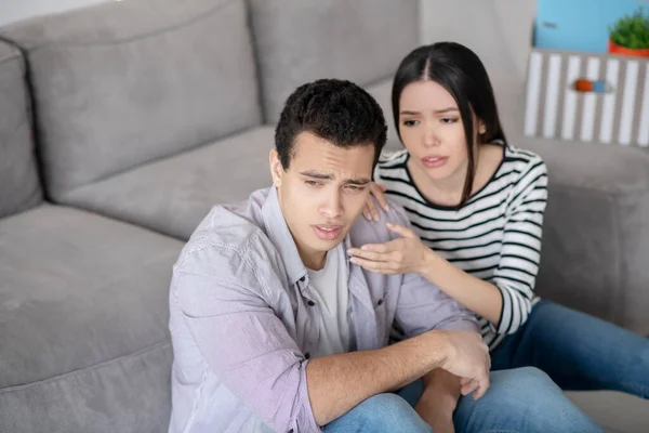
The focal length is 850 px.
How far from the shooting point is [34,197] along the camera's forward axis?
206 centimetres

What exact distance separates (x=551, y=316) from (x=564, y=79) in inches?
33.0

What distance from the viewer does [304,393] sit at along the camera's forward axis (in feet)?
4.14

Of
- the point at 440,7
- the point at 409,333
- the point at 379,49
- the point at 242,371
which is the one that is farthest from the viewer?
the point at 440,7

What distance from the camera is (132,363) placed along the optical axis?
5.01ft

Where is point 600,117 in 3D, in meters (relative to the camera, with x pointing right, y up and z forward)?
(0.77, 0.28, 2.38)

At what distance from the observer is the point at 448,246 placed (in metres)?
1.81

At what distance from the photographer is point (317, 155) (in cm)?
134

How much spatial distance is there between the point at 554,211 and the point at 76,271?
1230mm

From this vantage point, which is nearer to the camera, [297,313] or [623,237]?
[297,313]

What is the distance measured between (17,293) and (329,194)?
638 millimetres

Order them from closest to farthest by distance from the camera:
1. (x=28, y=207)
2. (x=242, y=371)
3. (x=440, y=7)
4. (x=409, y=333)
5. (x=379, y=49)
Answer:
(x=242, y=371), (x=409, y=333), (x=28, y=207), (x=379, y=49), (x=440, y=7)

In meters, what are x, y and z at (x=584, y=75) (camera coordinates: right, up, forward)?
(0.71, 0.39, 2.32)

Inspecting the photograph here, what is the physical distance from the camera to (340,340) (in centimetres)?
151

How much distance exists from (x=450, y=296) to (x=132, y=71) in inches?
42.8

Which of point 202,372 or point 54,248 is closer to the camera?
point 202,372

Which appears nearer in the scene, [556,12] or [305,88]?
[305,88]

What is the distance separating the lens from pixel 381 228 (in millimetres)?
1617

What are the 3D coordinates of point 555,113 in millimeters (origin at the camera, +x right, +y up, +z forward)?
(659, 295, 2424)

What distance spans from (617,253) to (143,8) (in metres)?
1.43

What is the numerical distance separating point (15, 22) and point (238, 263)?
3.89ft

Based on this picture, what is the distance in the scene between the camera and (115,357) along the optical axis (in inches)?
59.4

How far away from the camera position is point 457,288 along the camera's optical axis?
5.21 ft
